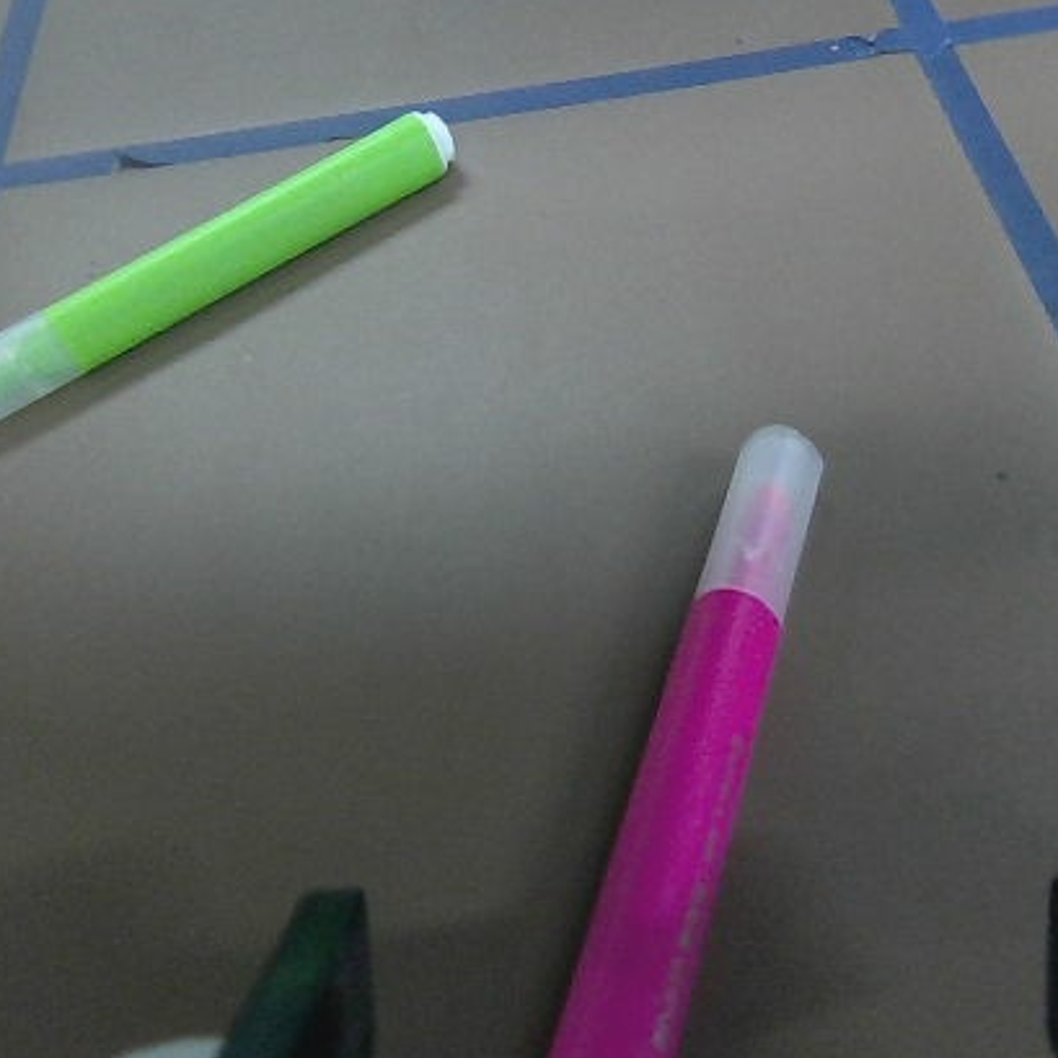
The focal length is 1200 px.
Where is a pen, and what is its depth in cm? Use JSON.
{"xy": [635, 979], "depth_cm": 16.5}
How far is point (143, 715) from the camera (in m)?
0.206
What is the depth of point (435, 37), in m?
0.320
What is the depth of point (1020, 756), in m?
0.189
